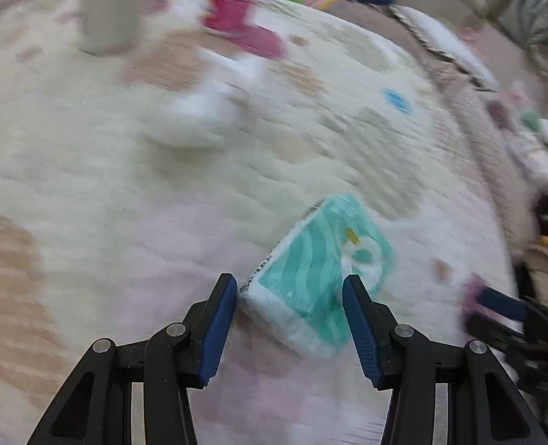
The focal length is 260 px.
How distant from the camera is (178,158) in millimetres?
145

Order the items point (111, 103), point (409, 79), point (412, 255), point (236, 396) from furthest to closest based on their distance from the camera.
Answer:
1. point (409, 79)
2. point (412, 255)
3. point (111, 103)
4. point (236, 396)

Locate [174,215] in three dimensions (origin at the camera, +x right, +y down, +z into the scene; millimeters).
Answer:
(-53, -4, 133)

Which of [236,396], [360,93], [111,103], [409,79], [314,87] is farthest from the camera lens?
[409,79]

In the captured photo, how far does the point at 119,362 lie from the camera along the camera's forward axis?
0.065 metres

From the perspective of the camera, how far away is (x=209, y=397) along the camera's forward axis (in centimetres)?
10.5

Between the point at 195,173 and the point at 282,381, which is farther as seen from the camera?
the point at 195,173

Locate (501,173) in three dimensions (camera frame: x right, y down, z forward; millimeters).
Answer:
(798, -173, 649)

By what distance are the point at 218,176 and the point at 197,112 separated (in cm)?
4.4

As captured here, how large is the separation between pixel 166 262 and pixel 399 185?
0.627 ft

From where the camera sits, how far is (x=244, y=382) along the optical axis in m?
0.114

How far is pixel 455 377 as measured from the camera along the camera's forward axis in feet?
0.191

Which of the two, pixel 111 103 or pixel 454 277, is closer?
pixel 111 103

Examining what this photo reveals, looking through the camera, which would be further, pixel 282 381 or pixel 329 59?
pixel 329 59

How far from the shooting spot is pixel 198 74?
0.174 m

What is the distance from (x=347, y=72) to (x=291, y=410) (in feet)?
1.017

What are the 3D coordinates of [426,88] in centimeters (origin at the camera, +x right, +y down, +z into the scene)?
(25.0, -22.2, 33.7)

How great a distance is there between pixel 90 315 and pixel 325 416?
13.7cm

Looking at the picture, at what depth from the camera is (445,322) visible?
0.174m

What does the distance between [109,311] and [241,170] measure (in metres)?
0.110

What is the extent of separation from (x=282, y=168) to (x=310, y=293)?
8.8cm

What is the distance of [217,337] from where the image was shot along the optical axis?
0.277 ft

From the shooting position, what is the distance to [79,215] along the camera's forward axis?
113 mm
